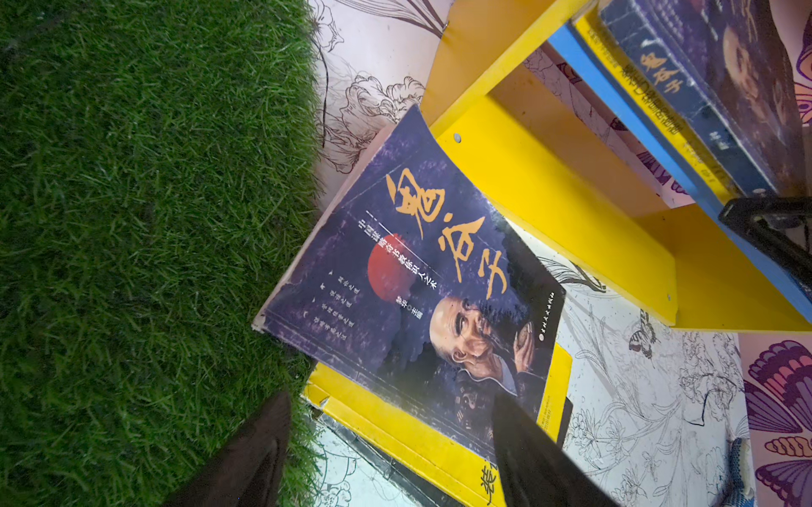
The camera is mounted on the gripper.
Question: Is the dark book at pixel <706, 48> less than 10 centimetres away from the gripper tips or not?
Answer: No.

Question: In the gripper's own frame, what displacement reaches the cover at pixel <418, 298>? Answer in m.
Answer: The TCP reaches the cover at pixel <418, 298> after a tool-frame translation of 0.020 metres to the right, 0.022 metres down and 0.089 metres forward.

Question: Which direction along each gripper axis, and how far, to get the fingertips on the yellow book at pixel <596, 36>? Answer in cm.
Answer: Move 10.7 centimetres to the right, 11.3 centimetres up and 11.0 centimetres forward.

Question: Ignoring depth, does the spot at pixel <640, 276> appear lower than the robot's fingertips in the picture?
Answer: No.

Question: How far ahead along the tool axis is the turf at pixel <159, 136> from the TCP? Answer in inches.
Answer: The turf at pixel <159, 136> is 4.2 inches ahead.

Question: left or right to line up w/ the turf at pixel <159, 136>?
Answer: Left, I think.

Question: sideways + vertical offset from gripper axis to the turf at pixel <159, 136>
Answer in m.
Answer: To line the gripper up with the turf at pixel <159, 136> in its own frame, it should move 0.125 metres to the left and 0.069 metres up.

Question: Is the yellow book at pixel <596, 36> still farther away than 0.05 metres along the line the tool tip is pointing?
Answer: Yes.

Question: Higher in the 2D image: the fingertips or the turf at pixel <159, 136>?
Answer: In the 2D image, the turf at pixel <159, 136> appears higher than the fingertips.

